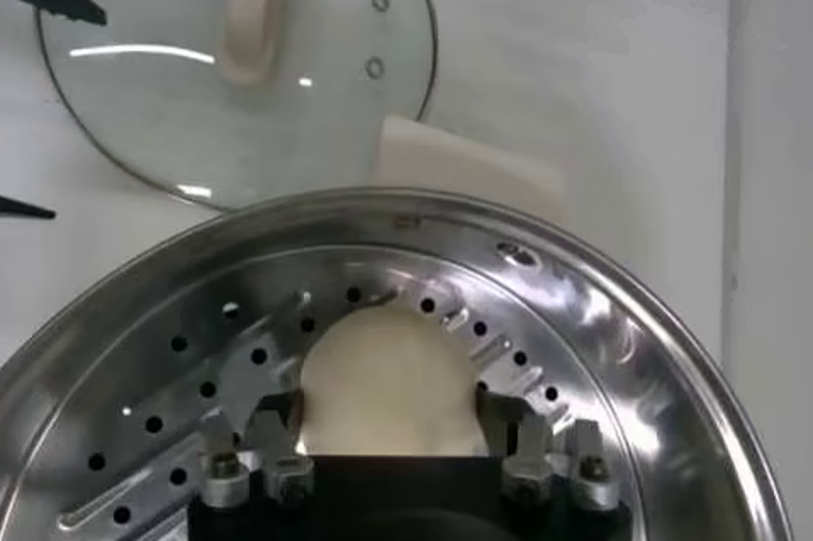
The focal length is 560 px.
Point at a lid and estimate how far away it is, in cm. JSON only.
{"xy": [156, 75], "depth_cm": 38.8}
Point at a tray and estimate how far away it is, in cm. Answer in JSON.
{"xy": [156, 448], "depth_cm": 22.5}
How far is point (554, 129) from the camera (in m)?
0.454
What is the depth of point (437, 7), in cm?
44.3
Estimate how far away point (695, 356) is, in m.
0.196
